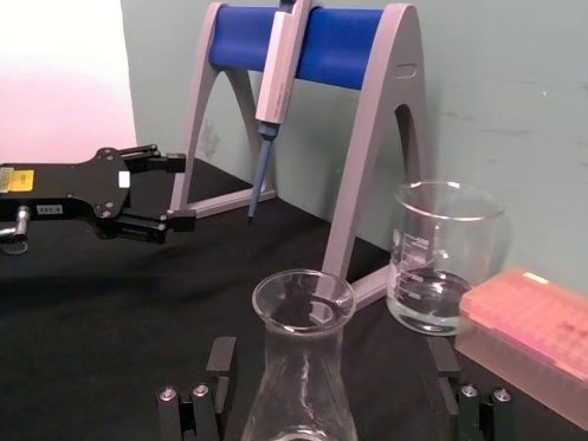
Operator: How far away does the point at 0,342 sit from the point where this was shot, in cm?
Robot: Approximately 39.8 cm.
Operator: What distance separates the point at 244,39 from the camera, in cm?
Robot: Approximately 51.7 cm.
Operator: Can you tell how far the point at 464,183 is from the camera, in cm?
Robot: Approximately 46.0 cm.
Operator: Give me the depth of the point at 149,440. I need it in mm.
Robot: Approximately 312 mm.
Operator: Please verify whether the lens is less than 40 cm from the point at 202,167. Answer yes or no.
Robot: No.
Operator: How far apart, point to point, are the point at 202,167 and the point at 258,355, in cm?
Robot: Approximately 52.0 cm.
